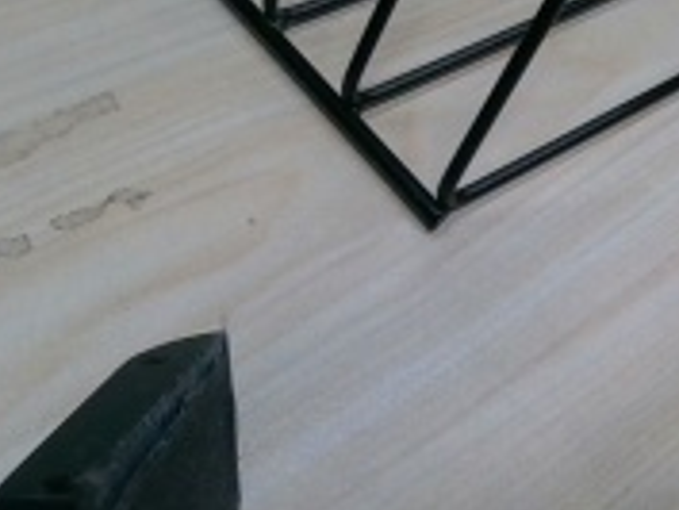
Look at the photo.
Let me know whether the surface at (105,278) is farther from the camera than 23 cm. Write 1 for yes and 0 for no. 0
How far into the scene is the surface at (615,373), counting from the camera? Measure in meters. Estimated at 0.152 m.
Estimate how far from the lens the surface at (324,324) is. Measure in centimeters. About 15.8 cm.
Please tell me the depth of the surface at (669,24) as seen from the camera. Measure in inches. The camera is 8.2 in from the surface at (669,24).
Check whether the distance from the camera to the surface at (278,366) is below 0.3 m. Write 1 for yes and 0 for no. 1
